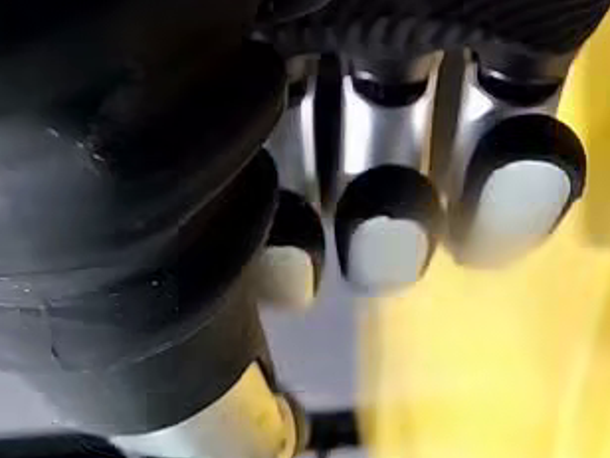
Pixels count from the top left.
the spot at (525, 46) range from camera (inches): 3.7
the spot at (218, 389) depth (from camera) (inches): 3.6
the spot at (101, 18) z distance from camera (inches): 2.0
